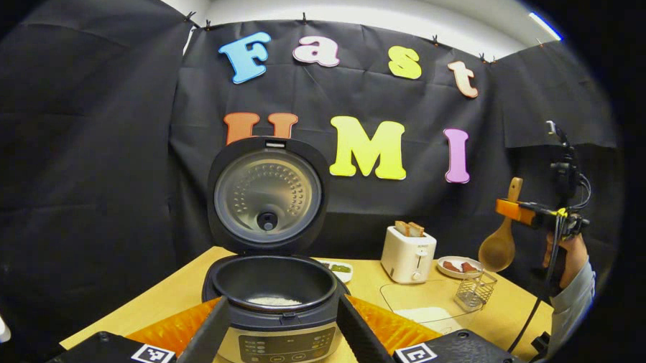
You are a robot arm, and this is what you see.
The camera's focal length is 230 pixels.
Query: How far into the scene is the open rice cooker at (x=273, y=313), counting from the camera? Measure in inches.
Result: 8.7 inches.
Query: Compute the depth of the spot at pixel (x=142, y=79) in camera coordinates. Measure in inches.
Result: 24.6 inches.
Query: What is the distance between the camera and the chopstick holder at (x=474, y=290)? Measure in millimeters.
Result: 402 millimeters.
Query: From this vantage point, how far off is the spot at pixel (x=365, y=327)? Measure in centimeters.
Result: 9.5 centimeters.
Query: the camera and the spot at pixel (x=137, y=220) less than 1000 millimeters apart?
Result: Yep.
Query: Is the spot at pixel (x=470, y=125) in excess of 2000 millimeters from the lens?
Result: Nope.
